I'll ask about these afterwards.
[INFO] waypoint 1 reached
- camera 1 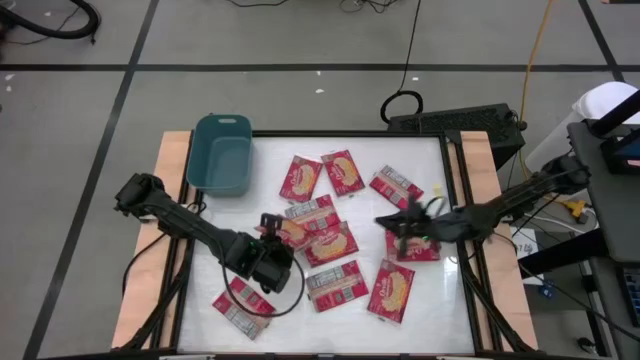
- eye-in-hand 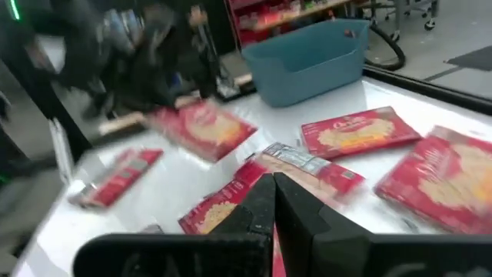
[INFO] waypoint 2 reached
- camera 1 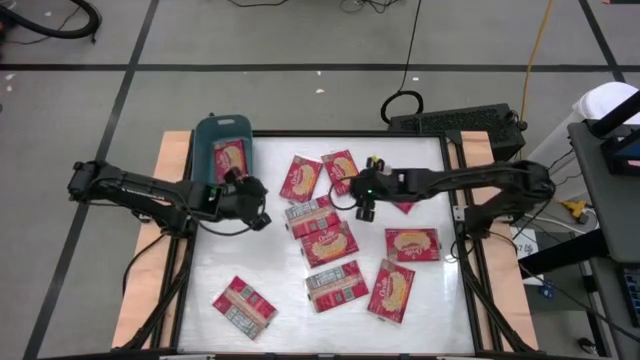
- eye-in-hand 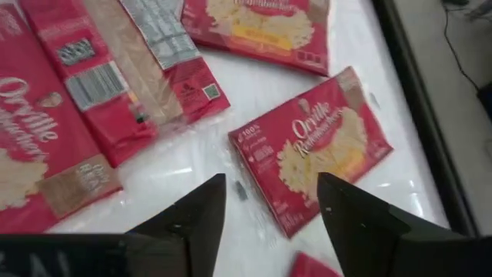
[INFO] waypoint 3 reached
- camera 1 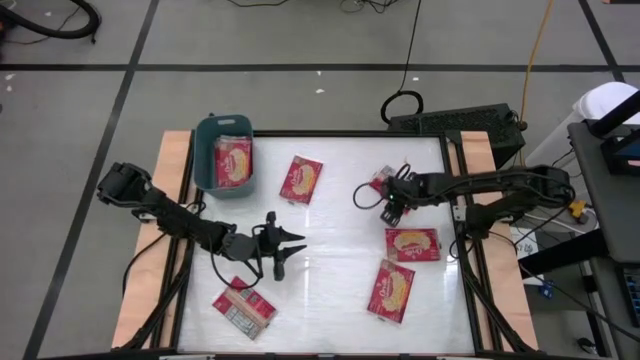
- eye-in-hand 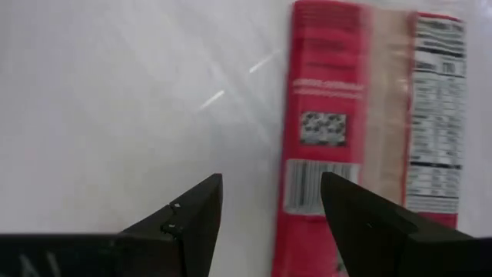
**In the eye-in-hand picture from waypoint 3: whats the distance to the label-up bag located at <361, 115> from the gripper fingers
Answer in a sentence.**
The Euclidean distance from the gripper fingertips to the label-up bag located at <361, 115> is 2.4 inches.

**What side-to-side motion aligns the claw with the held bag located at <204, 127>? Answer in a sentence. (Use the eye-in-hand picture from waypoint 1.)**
Laterally, the held bag located at <204, 127> lies away from the gripper tips by 2.6 inches left.

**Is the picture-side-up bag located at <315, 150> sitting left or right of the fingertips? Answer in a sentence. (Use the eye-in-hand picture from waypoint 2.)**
Horizontally, the picture-side-up bag located at <315, 150> is offset from the gripper to the right.

